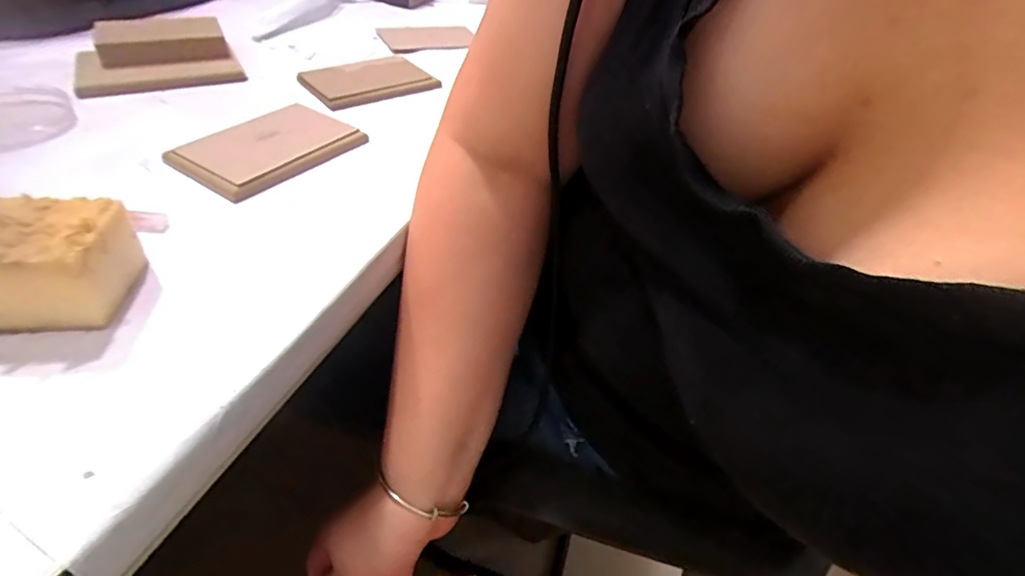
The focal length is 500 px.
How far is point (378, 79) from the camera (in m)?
0.501
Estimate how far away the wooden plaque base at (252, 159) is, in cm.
39.4
